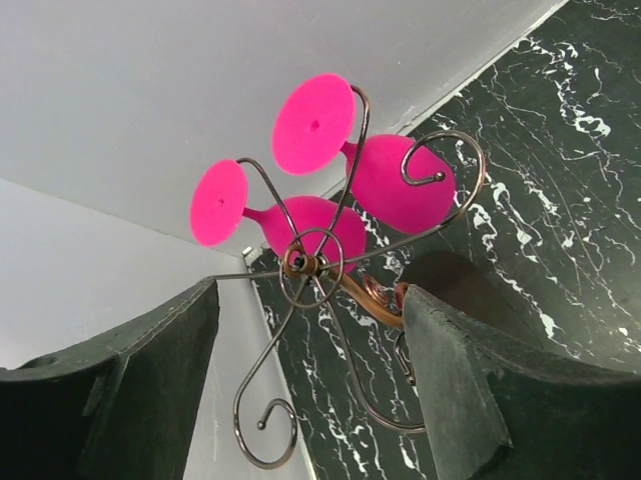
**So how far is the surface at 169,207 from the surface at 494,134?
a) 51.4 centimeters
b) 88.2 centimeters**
a) 51.4 centimeters

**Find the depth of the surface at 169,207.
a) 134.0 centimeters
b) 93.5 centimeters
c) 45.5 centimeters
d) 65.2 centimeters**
d) 65.2 centimeters

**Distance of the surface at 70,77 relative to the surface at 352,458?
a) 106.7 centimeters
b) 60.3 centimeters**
b) 60.3 centimeters

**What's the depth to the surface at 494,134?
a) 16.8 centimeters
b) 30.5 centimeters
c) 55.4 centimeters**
c) 55.4 centimeters

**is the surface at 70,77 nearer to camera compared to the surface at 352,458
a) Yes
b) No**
a) Yes

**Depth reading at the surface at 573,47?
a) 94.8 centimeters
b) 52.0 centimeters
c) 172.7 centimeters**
b) 52.0 centimeters

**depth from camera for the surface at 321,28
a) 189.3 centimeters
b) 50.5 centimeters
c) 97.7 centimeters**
b) 50.5 centimeters

